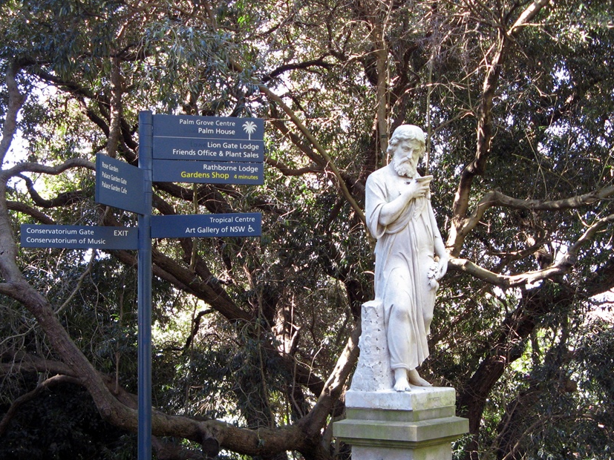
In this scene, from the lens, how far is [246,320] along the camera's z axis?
396 inches

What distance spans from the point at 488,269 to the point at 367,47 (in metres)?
3.06

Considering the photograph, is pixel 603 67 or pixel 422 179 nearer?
pixel 422 179

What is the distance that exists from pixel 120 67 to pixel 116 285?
8.53ft

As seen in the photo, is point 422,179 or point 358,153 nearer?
point 422,179

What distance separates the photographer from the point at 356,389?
5.41 meters

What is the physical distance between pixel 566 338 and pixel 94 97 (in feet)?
20.8

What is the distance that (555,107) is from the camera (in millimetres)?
9820

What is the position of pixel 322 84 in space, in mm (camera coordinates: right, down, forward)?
(198, -1843, 10770)

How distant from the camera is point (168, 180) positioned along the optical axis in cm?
605

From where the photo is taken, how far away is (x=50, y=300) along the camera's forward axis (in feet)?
31.4

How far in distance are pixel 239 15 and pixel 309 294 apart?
336 centimetres

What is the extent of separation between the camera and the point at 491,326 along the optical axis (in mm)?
10788

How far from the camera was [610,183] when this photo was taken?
9226mm

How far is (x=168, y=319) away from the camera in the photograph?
37.6ft

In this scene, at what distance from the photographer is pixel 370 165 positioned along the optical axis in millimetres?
10009

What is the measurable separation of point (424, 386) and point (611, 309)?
16.1 feet

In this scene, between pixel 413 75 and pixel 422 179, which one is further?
pixel 413 75

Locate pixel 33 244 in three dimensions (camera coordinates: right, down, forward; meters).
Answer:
(-1.78, 0.09, 5.55)

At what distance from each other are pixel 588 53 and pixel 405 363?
5.65m

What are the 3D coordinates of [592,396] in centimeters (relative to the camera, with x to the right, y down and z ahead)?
(330, 193, 975)
